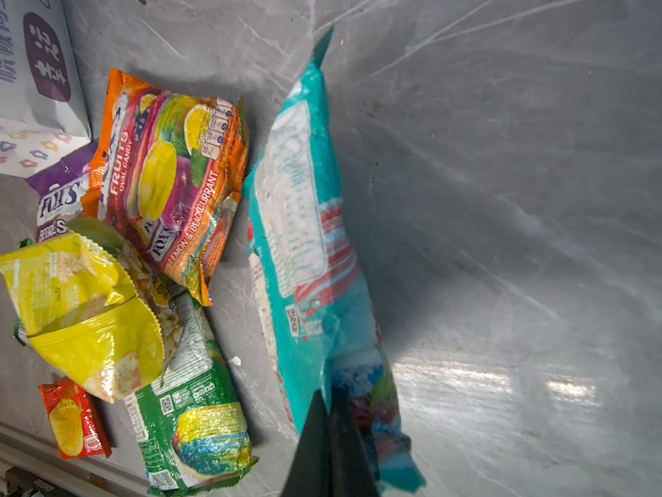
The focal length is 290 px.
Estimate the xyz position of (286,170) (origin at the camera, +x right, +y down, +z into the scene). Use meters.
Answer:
(-0.015, -0.025, 0.098)

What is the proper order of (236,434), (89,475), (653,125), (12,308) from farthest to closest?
1. (12,308)
2. (89,475)
3. (236,434)
4. (653,125)

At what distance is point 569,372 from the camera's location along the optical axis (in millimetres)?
146

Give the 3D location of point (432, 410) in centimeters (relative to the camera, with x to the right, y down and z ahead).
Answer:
(5.9, 8.8, 17.6)

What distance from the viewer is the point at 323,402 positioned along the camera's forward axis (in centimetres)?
8.6

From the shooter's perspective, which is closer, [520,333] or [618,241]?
[618,241]

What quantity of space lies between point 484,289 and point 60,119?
0.361 meters

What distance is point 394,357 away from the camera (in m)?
0.181

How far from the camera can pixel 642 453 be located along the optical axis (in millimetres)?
139

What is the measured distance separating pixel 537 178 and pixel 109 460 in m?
0.460

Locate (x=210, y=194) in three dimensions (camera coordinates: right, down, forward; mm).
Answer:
(-78, -33, 187)

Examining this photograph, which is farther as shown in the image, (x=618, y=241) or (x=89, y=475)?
(x=89, y=475)

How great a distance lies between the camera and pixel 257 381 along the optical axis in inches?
9.01

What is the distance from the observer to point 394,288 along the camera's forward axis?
0.577 ft

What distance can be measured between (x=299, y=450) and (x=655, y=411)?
167 mm

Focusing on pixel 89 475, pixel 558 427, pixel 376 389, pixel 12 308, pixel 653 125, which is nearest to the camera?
pixel 376 389

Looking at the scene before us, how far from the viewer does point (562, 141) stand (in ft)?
0.444

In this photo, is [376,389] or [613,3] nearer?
[376,389]

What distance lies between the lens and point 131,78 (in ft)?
0.747

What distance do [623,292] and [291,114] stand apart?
16.1 centimetres

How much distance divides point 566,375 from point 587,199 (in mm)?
79

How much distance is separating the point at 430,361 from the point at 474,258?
61 mm

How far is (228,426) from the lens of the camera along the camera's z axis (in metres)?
0.223
